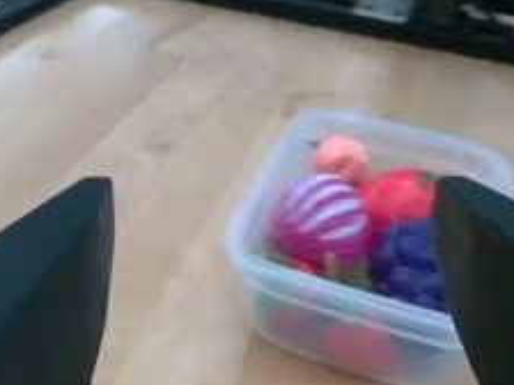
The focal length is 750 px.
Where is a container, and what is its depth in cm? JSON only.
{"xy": [386, 340], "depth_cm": 30.4}
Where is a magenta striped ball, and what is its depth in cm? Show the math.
Position in the image: (322, 218)
Edges: (271, 222), (368, 222)
Size in pixels = 368 - 271 = 97 px
Physical size: about 4.6 cm
Depth = focal length * physical size / size in pixels = 750 * 4.6 / 97 = 35.6 cm
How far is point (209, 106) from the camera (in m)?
0.568
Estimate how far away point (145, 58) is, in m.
0.644
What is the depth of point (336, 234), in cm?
35.1
